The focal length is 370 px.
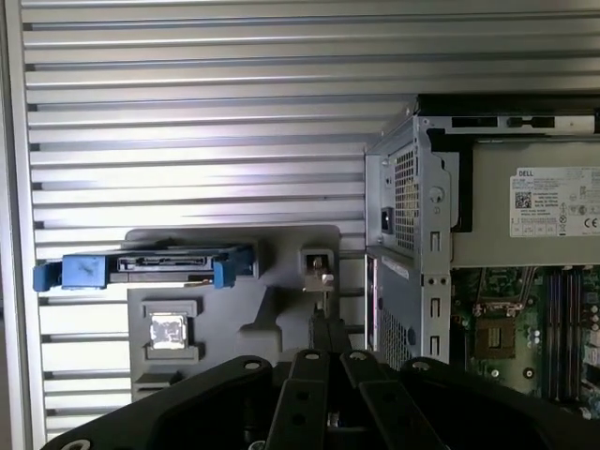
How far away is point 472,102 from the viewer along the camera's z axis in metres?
0.212

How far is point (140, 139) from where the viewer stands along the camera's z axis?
0.375 m

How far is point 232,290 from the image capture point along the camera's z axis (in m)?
0.374

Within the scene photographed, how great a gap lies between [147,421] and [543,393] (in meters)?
0.426

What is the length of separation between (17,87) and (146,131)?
137 mm

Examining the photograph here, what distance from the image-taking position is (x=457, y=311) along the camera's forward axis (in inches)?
14.63

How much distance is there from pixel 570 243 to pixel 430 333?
10.6 centimetres

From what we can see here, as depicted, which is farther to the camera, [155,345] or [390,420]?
[155,345]

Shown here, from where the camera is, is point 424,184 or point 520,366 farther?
point 520,366

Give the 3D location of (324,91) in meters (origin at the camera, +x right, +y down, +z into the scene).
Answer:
(0.024, -0.139, 0.373)

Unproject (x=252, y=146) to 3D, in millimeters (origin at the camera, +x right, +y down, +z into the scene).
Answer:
(-49, -84, 376)

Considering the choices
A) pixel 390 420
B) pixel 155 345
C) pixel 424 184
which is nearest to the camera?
pixel 390 420

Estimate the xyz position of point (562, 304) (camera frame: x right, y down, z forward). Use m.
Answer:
(0.264, 0.075, 0.369)

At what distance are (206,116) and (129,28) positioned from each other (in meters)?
0.117

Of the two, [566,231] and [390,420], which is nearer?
[390,420]

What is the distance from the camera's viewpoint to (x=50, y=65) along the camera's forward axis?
37.0cm

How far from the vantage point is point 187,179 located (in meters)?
0.377

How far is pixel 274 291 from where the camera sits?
1.206ft

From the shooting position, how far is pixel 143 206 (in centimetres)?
37.8

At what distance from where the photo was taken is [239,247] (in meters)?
0.313

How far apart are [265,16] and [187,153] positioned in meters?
0.158

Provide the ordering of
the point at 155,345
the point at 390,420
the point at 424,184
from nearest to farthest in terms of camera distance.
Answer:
the point at 390,420 → the point at 424,184 → the point at 155,345

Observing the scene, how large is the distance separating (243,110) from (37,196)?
0.753 feet
